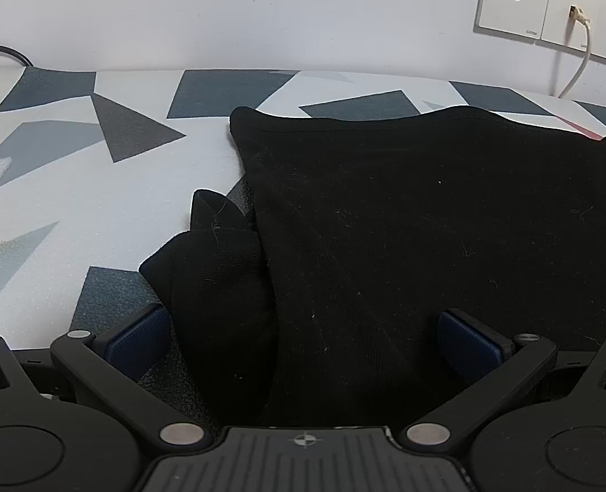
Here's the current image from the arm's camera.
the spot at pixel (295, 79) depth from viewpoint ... 32 centimeters
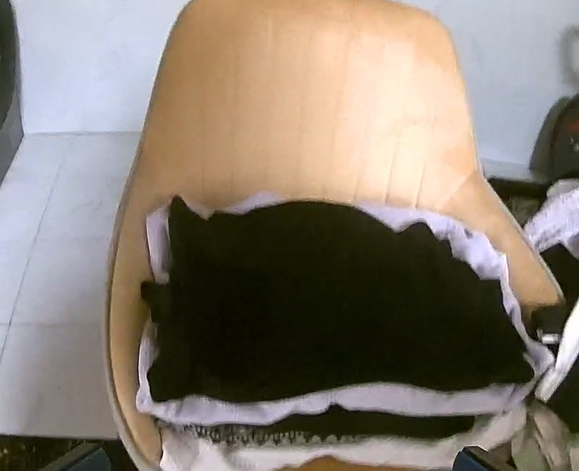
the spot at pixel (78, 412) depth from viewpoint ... 92 centimeters
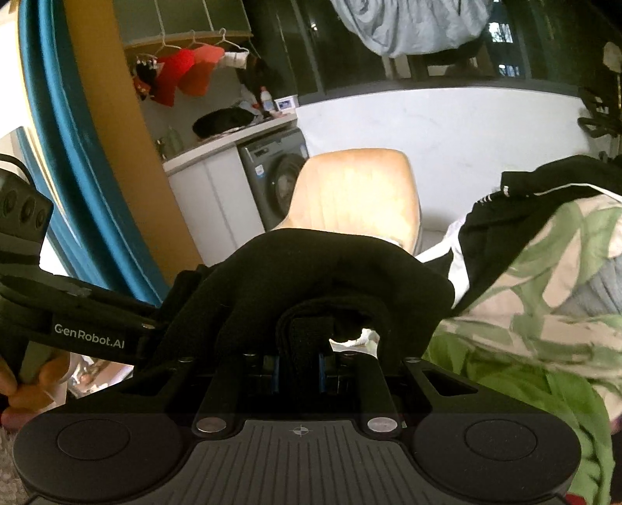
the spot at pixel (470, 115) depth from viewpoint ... 118 centimeters
